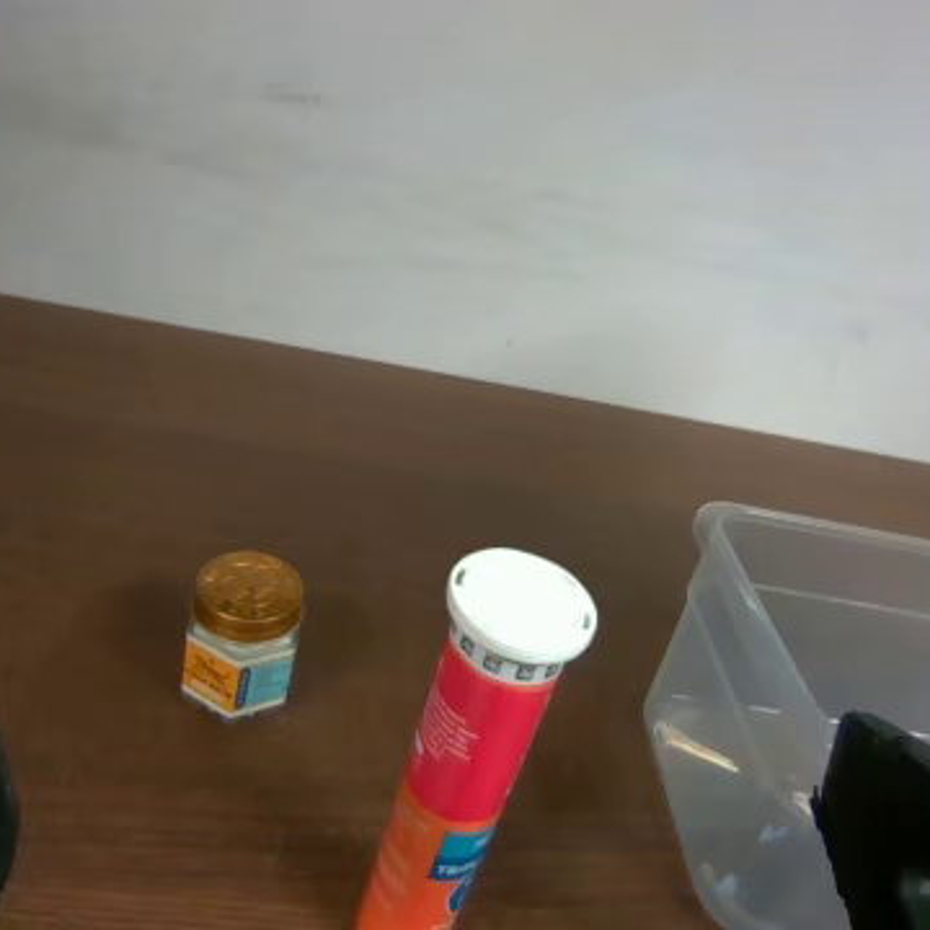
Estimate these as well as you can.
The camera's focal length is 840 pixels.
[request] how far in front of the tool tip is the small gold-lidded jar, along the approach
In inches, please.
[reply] 7.1
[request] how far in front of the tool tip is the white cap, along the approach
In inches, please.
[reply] 3.1
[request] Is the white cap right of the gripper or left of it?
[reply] right
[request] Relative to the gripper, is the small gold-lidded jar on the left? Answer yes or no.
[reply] Yes.
